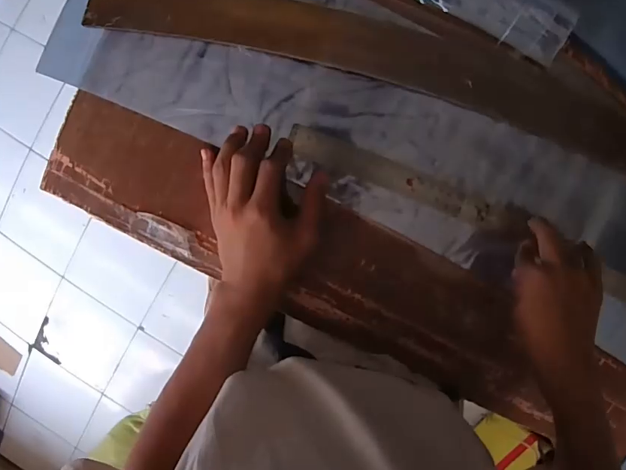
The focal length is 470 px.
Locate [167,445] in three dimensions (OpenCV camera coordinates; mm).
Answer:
(-121, 174, 346)

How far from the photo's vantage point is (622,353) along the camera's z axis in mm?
477

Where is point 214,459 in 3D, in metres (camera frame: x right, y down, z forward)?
(-0.064, 0.146, 0.275)

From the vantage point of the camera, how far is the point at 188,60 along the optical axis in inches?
15.90

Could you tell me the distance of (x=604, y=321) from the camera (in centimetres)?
45.7

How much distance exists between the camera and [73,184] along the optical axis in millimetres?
428

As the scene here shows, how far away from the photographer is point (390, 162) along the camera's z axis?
421 millimetres

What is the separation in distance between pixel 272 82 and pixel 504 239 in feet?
0.889

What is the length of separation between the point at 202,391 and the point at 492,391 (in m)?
0.325

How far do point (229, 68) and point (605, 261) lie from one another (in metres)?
0.433

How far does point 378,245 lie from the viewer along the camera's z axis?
44.6cm

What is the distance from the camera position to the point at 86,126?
417mm

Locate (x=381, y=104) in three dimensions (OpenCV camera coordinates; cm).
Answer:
(6.3, -11.9, 41.3)

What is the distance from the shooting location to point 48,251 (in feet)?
4.819

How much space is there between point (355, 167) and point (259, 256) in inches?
4.81

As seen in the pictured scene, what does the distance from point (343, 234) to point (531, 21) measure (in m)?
0.285

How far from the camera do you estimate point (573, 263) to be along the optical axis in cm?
35.9
